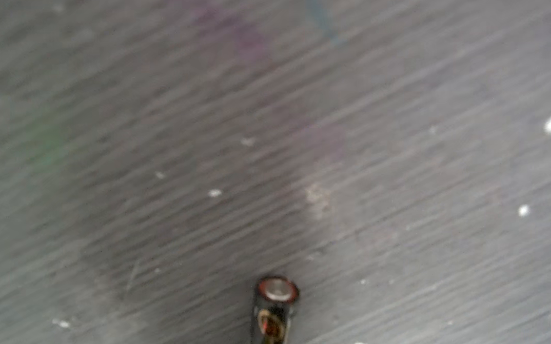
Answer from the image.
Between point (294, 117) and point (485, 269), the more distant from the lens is point (485, 269).
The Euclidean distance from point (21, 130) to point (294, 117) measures 48 millimeters.
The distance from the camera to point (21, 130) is 60 millimeters.
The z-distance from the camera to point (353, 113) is 69 millimeters.
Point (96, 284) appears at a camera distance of 72 millimeters.
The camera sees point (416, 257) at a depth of 84 millimeters.
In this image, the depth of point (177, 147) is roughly 65 millimeters.
